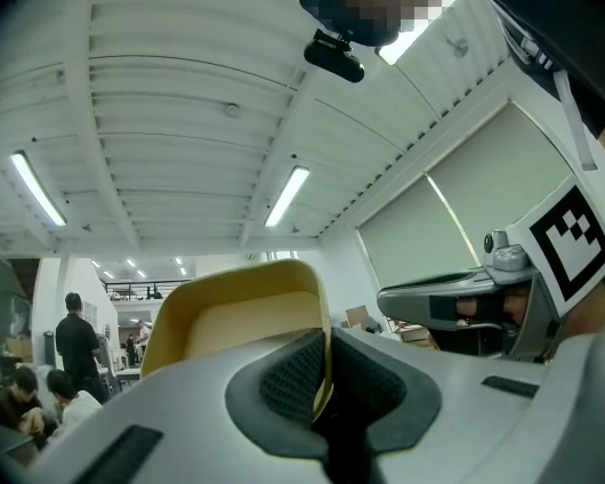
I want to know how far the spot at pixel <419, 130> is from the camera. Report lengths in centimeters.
about 207 cm
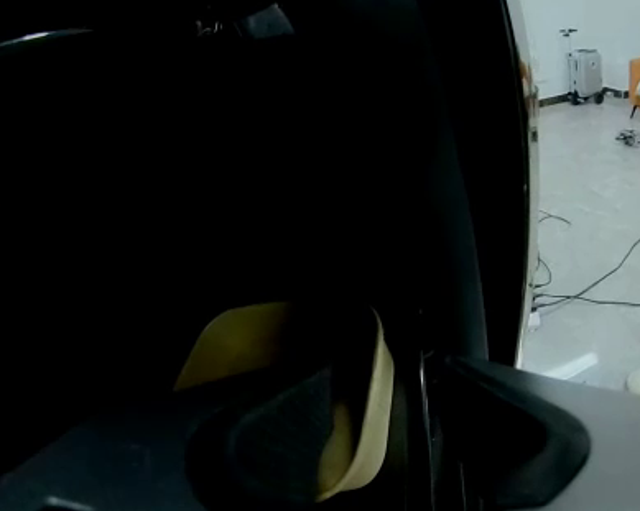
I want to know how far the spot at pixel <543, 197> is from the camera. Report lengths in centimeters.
about 124 cm
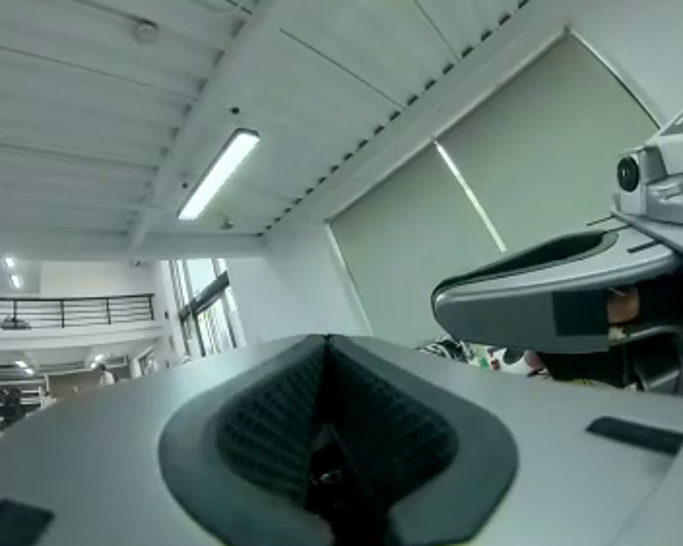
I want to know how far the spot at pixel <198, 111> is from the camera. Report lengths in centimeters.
about 203 cm
